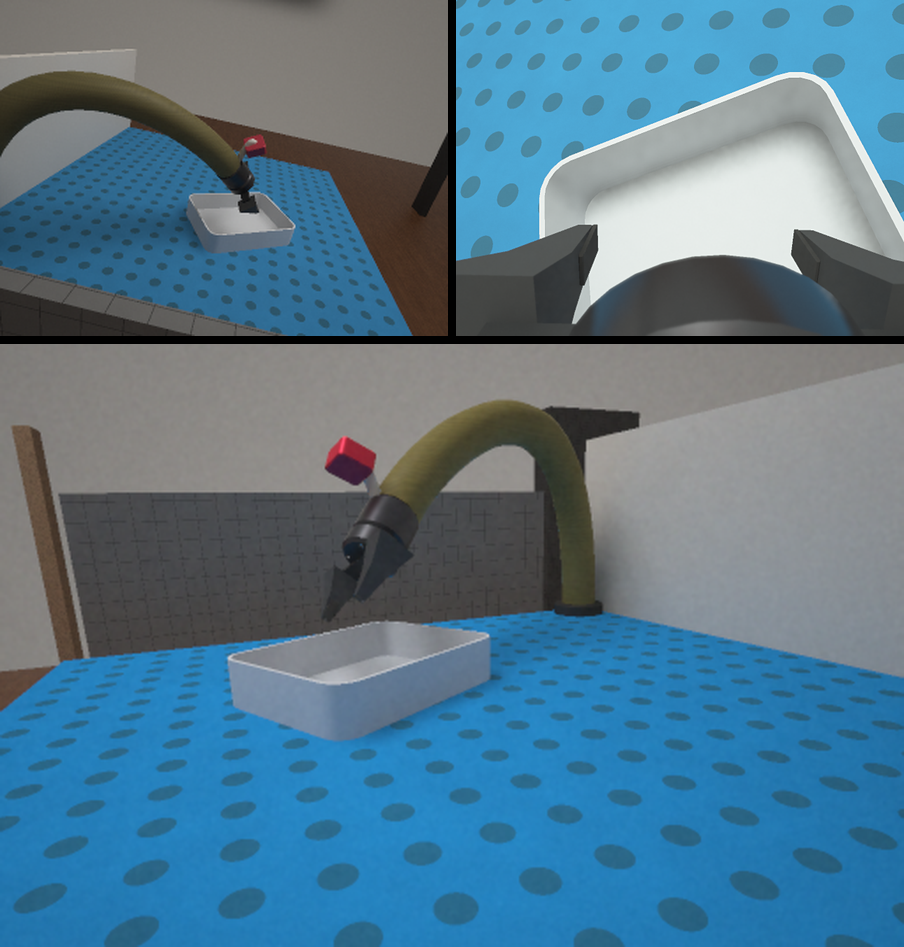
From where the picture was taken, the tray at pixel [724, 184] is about 25 centimetres away.
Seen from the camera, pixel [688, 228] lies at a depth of 24 centimetres.
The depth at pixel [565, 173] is 25 centimetres.
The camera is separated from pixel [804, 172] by 24 centimetres.
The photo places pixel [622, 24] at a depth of 36 centimetres.
